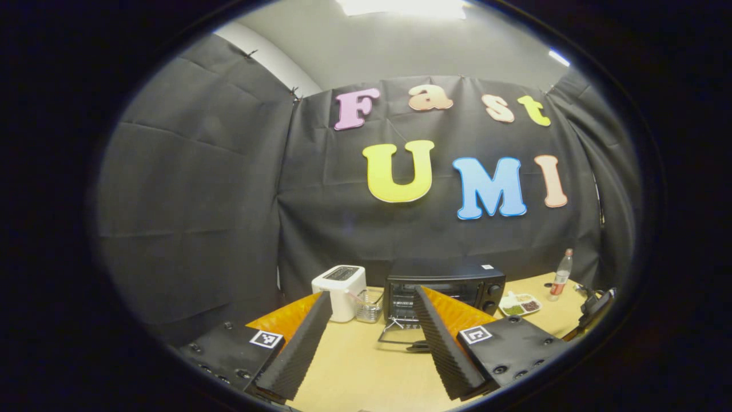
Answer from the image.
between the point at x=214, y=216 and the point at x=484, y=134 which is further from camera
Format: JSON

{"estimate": "point at x=484, y=134"}

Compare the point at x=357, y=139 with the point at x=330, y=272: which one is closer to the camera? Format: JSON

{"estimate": "point at x=330, y=272"}

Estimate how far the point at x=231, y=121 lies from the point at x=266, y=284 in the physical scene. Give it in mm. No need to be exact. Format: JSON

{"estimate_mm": 990}

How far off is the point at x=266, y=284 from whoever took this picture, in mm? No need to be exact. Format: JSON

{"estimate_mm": 753}

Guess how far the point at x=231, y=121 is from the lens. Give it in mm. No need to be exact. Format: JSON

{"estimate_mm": 662}

